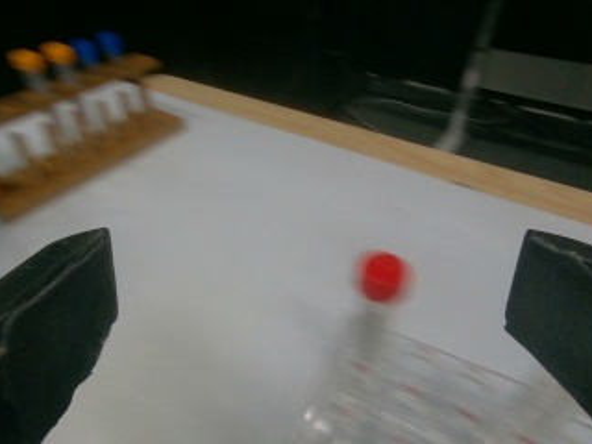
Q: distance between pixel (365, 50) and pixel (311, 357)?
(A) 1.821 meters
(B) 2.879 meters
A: A
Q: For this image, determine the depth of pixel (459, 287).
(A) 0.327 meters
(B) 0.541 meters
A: A
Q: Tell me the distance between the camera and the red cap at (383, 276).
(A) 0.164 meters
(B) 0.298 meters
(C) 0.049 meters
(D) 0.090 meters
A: A
